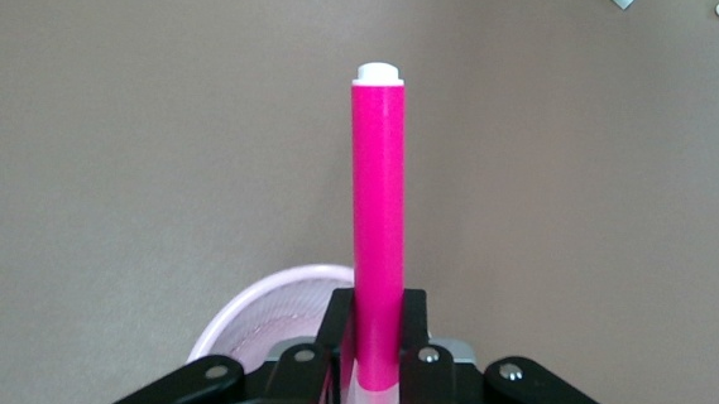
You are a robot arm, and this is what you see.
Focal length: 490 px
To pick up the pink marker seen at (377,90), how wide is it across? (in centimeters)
1.4 cm
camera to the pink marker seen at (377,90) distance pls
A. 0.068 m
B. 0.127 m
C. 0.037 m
B. 0.127 m
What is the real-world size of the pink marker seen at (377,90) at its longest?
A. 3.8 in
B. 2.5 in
A. 3.8 in
